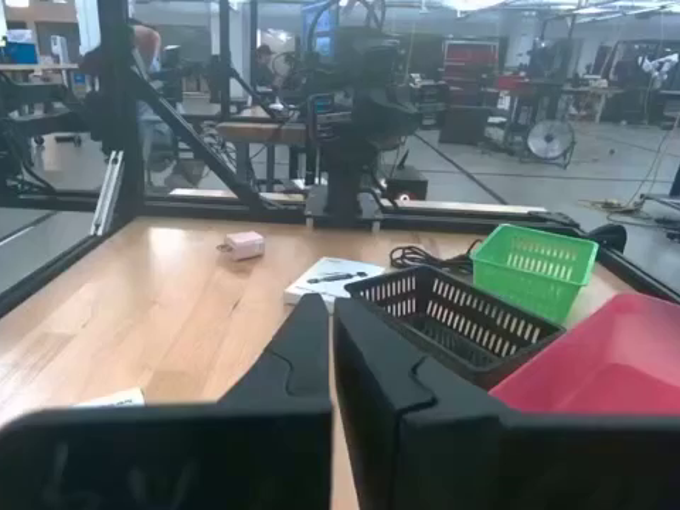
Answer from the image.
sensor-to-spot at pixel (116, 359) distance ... 38.3 cm
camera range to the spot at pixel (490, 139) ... 447.5 cm
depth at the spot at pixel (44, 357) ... 37.5 cm
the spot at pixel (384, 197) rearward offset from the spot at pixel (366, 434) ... 75.3 cm
